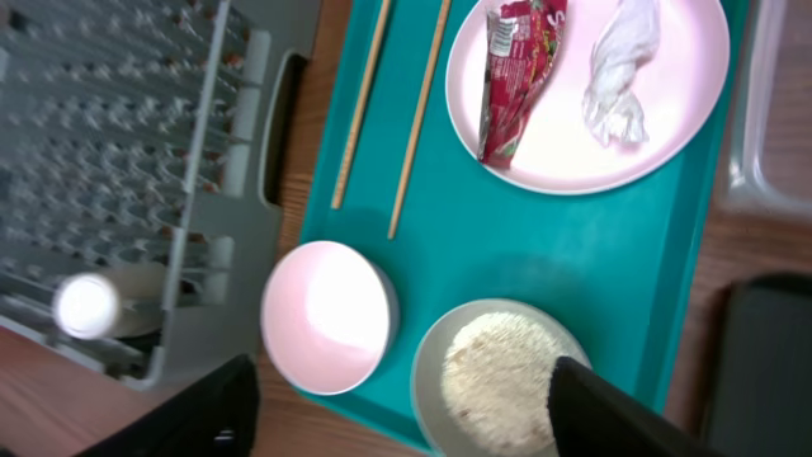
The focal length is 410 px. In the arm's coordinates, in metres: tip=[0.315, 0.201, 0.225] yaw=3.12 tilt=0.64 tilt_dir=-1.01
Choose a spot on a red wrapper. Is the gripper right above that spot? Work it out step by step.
Red wrapper: at (514, 76)
Going straight down, the gripper lands at: (512, 306)
Offset right in the picture ≈ 0.001 m
Offset up in the picture ≈ 0.168 m
Picture right, in the arm's axes = (cos(yaw), sin(yaw)) = (cos(3.12), sin(3.12)) = (-1.000, 0.022)
Picture up, in the arm's axes = (-sin(yaw), cos(yaw)) = (-0.022, -1.000)
Move = offset right · picture right + offset up · picture up = 0.001 · (-1.000, 0.022) + 0.168 · (-0.022, -1.000) = (-0.005, -0.168) m
Goal = tip + move = (0.315, 0.201) + (-0.005, -0.168) = (0.310, 0.033) m
Length of the move = √((-0.005)² + (-0.168)²) = 0.168 m
Lined up (within 0.02 m)? 0.168 ≥ 0.02, so no
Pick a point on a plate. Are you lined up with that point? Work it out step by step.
Plate: at (685, 116)
Going straight down, the gripper lands at: (512, 306)
Offset right in the picture ≈ 0.109 m
Offset up in the picture ≈ 0.125 m
Picture right, in the arm's axes = (cos(yaw), sin(yaw)) = (cos(3.12), sin(3.12)) = (-1.000, 0.022)
Picture up, in the arm's axes = (-sin(yaw), cos(yaw)) = (-0.022, -1.000)
Move = offset right · picture right + offset up · picture up = 0.109 · (-1.000, 0.022) + 0.125 · (-0.022, -1.000) = (-0.112, -0.123) m
Goal = tip + move = (0.315, 0.201) + (-0.112, -0.123) = (0.203, 0.078) m
Length of the move = √((-0.112)² + (-0.123)²) = 0.166 m
Lined up (within 0.02 m)? 0.166 ≥ 0.02, so no
